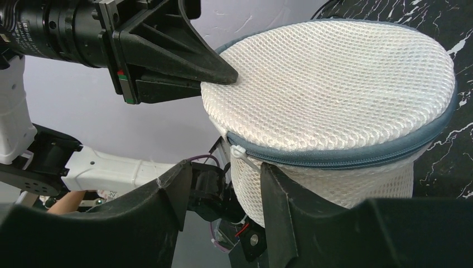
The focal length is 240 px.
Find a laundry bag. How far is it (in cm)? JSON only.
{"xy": [336, 108], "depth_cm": 13.4}
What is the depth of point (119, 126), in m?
0.66
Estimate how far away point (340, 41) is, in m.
0.18
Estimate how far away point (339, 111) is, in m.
0.13
